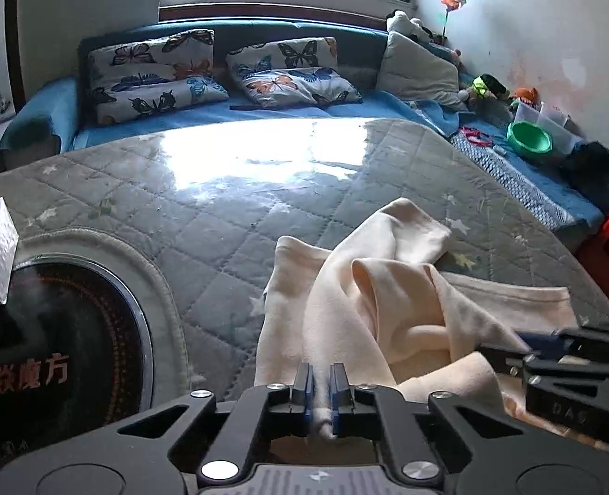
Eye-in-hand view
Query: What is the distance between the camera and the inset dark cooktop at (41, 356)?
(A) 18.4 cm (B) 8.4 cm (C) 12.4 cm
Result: A
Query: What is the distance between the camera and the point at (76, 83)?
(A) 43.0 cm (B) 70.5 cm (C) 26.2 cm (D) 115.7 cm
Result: D
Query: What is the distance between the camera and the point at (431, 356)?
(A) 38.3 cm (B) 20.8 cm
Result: B
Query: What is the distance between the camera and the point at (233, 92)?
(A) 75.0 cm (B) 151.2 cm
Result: B
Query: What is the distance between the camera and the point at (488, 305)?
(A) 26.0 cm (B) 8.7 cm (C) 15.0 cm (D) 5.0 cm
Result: A
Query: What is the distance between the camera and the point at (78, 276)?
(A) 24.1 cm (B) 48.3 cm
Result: A
